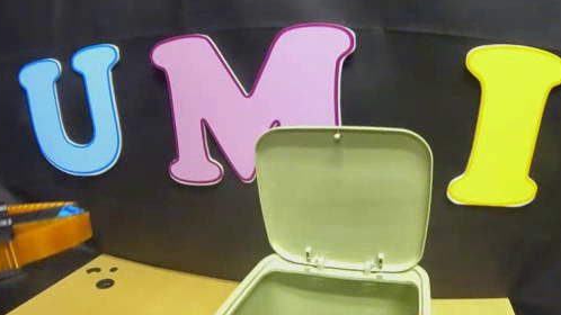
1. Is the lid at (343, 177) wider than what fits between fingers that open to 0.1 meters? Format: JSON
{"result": true}
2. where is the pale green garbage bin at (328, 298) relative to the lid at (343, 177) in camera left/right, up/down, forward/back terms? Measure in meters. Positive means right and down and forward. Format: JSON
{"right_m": -0.014, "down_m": 0.182, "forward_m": 0.085}
